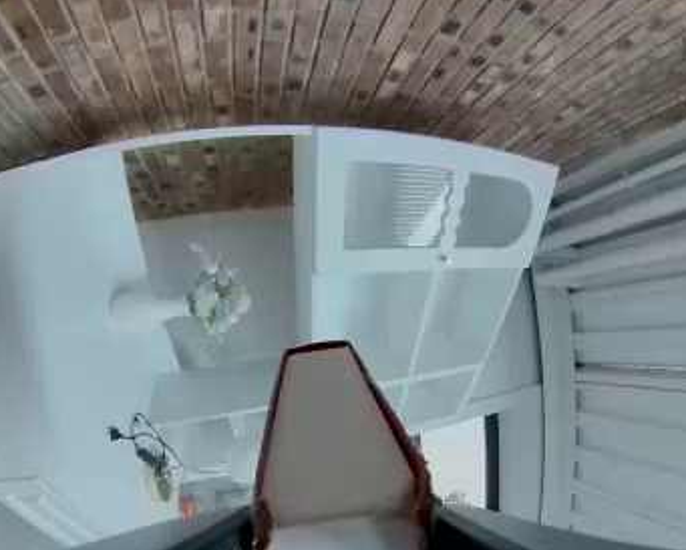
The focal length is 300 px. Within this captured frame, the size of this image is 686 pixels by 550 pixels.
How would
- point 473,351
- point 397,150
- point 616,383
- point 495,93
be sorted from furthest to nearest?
point 616,383, point 473,351, point 495,93, point 397,150

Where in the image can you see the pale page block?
(338, 514)

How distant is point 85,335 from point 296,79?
2.551 feet

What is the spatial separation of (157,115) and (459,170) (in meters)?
0.784

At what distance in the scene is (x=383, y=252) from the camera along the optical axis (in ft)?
2.415

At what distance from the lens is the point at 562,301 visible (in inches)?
67.10

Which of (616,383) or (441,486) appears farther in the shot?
(441,486)

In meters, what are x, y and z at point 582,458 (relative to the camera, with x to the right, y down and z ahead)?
(1.637, 1.115, 1.468)

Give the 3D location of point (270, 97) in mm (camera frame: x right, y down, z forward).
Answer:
(-189, -487, 803)

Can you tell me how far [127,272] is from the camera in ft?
2.435

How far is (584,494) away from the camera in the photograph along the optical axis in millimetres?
1373

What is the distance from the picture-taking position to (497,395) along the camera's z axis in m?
1.570

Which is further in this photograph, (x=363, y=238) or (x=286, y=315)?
(x=286, y=315)

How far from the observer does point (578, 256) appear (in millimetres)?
1425

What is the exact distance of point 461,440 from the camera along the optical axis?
1895 millimetres

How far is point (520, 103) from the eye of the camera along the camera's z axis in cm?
87.2

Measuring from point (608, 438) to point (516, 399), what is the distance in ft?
2.210

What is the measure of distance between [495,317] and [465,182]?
20.81 inches
